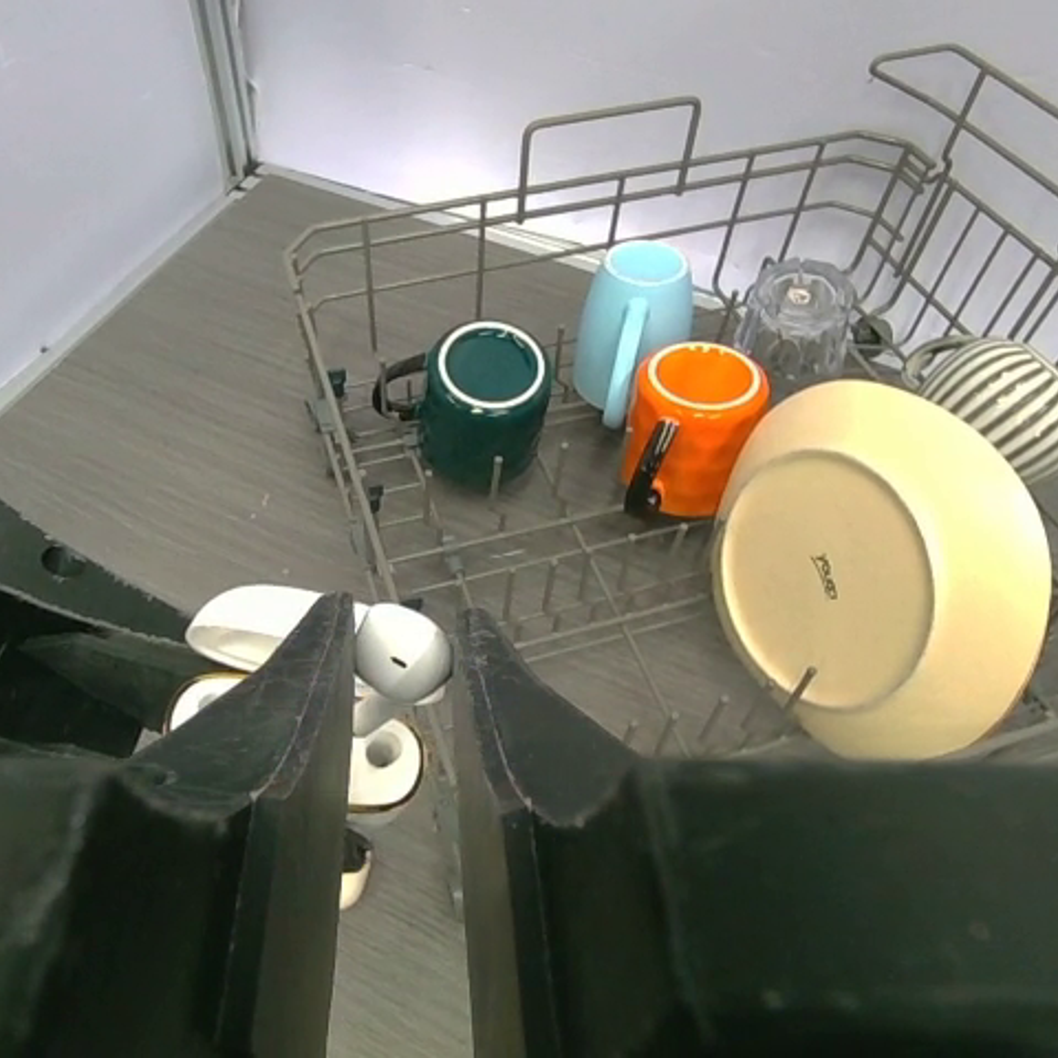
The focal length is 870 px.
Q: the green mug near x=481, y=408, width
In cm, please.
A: 10.5 cm
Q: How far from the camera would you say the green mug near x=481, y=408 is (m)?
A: 0.539 m
